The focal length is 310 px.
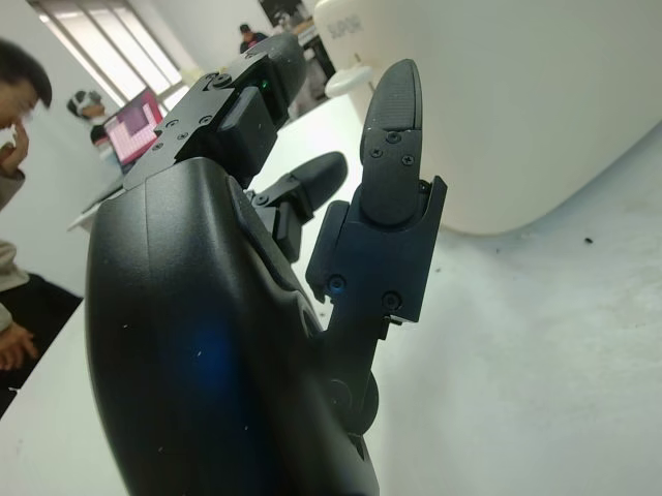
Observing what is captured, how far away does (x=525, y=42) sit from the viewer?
0.13m

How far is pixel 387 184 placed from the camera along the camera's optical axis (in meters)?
0.08

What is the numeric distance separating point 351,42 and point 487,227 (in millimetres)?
130

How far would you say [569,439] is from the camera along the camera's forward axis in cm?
11.3

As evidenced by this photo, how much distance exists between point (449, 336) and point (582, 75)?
0.479 feet

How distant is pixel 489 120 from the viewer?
0.485ft

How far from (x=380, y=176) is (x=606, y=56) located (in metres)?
0.16

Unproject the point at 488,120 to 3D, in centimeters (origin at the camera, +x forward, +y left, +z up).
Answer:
(14.8, -8.0, 5.8)

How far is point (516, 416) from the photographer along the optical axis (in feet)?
0.42

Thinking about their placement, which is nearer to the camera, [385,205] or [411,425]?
[385,205]

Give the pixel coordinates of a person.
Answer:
(16, 156)

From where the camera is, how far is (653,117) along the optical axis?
0.17m

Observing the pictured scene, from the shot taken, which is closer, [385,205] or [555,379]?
[385,205]

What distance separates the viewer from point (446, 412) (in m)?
0.14

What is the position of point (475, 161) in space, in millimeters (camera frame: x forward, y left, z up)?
(160, -79, 41)

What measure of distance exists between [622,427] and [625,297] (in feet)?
0.19

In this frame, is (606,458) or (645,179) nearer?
(606,458)

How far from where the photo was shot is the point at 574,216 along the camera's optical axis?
0.577 ft
